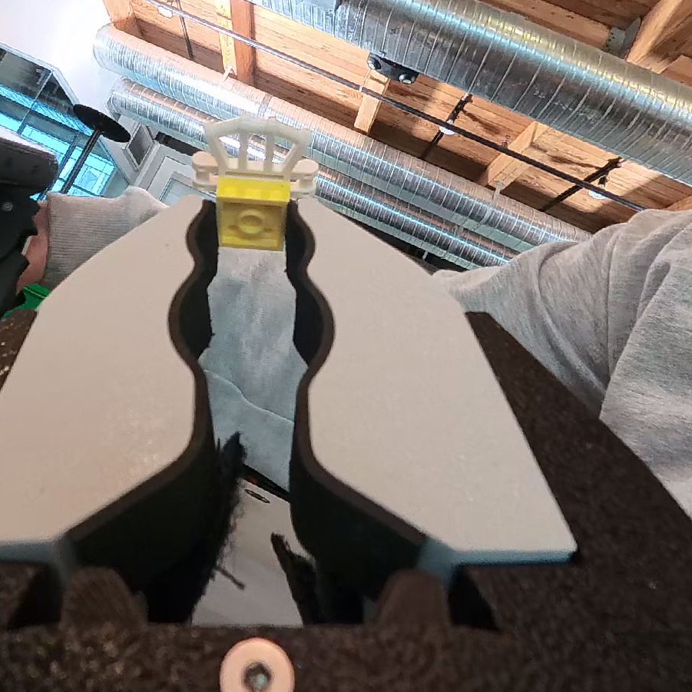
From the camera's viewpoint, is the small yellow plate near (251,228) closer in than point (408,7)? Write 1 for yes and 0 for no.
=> 1
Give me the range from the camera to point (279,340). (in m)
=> About 0.434 meters.
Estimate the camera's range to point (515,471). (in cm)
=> About 7.8 centimeters.
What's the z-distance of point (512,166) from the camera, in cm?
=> About 492.4 centimeters.
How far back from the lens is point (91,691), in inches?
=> About 2.0 inches.
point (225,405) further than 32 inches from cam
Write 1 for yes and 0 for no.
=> 0
